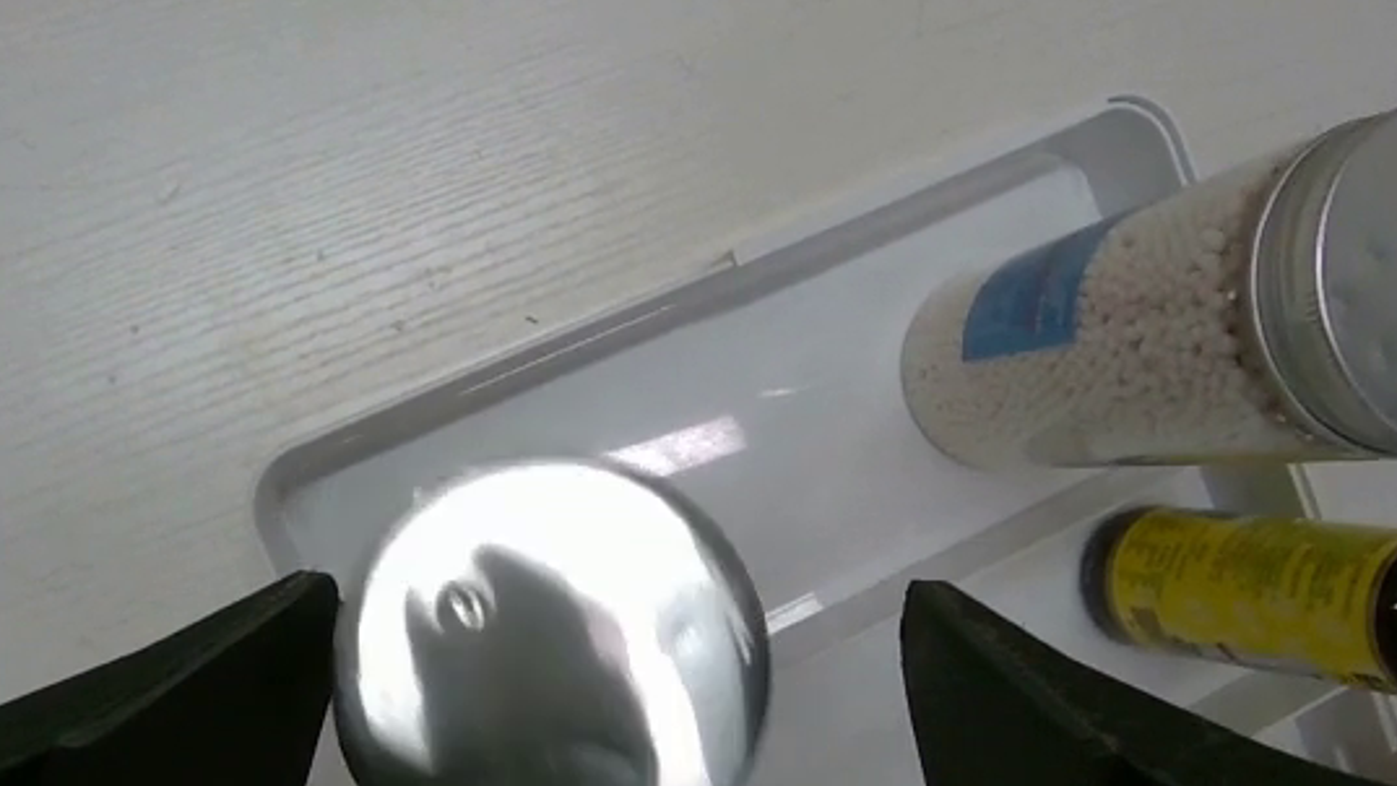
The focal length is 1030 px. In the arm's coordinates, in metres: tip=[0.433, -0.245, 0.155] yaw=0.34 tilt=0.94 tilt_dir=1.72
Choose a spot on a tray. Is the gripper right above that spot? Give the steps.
Tray: at (750, 386)
Where the gripper would land: (513, 563)
Error right in the image ≈ 0.068 m
Error up in the image ≈ 0.050 m
Image right, in the arm's axes = (cos(yaw), sin(yaw)) = (cos(0.34), sin(0.34)) = (0.943, 0.333)
Image up, in the arm's axes = (-sin(yaw), cos(yaw)) = (-0.333, 0.943)
Move = error right * image right + error up * image up = 0.068 * (0.943, 0.333) + 0.050 * (-0.333, 0.943) = (0.047, 0.070) m
Goal = tip + move = (0.433, -0.245) + (0.047, 0.070) = (0.480, -0.175) m
Distance to move = sqrt(0.047^2 + 0.070^2) = 0.084 m
Lined up (within 0.02 m)? 0.084 >= 0.02, so no
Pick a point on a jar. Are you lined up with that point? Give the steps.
Jar: at (1299, 308)
Where the gripper would land: (513, 563)
Error right in the image ≈ 0.108 m
Error up in the image ≈ 0.045 m
Image right, in the arm's axes = (cos(yaw), sin(yaw)) = (cos(0.34), sin(0.34)) = (0.943, 0.333)
Image up, in the arm's axes = (-sin(yaw), cos(yaw)) = (-0.333, 0.943)
Move = error right * image right + error up * image up = 0.108 * (0.943, 0.333) + 0.045 * (-0.333, 0.943) = (0.087, 0.078) m
Goal = tip + move = (0.433, -0.245) + (0.087, 0.078) = (0.520, -0.167) m
Distance to move = sqrt(0.087^2 + 0.078^2) = 0.117 m
Lined up (within 0.02 m)? 0.117 >= 0.02, so no
